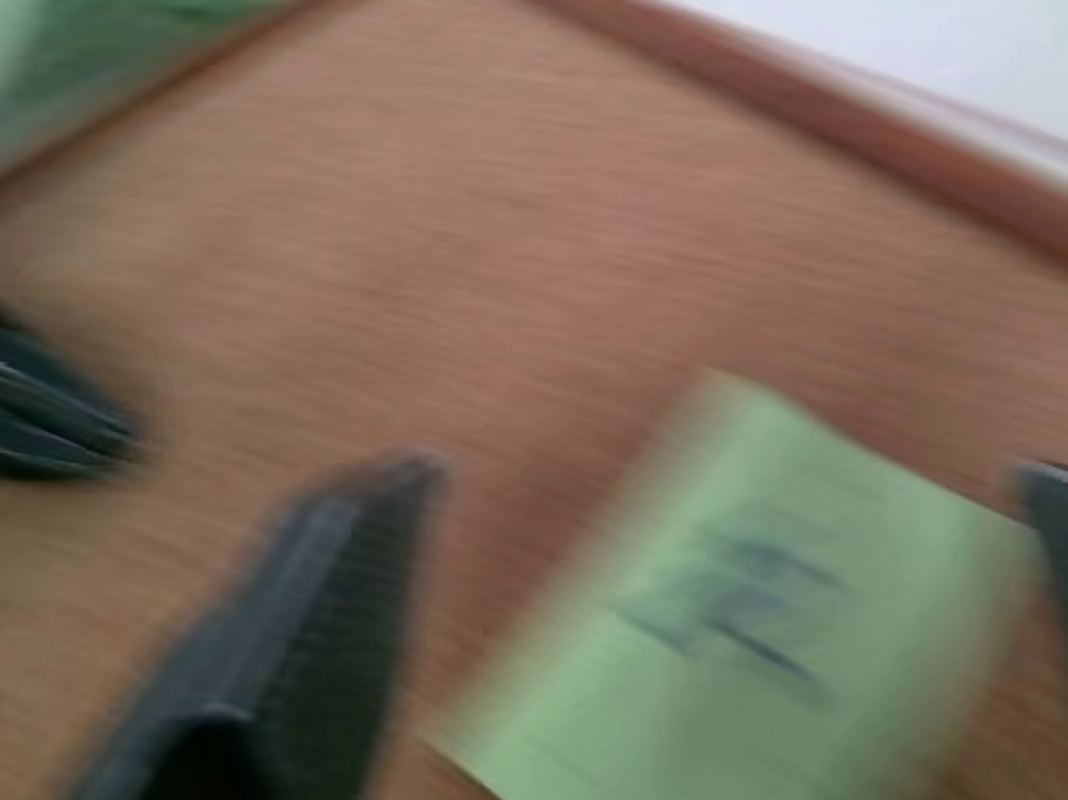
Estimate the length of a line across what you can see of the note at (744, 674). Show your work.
Physical size: about 6.0 cm
Edge pixels: (565, 578), (928, 774)
Size in pixels = sqrt((928 - 565)^2 + (774 - 578)^2) = 413 px
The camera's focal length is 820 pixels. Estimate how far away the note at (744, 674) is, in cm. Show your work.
Depth = focal length * physical size / size in pixels = 820 * 6.0 / 413 = 11.9 cm
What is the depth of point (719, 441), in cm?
14.1
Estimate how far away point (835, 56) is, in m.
0.197
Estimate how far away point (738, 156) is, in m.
0.182
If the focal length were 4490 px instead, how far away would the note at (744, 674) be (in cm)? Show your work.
Depth = focal length * physical size / size in pixels = 4490 * 6.0 / 413 = 65.2 cm
